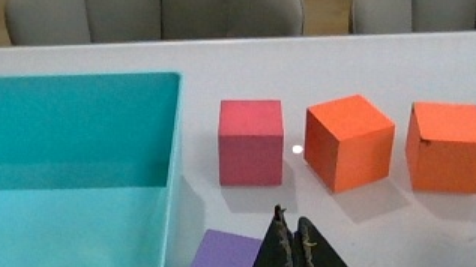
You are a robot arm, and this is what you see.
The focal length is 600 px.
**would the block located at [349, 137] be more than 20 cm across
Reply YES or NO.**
NO.

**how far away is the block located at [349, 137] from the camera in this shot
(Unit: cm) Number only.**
52.7

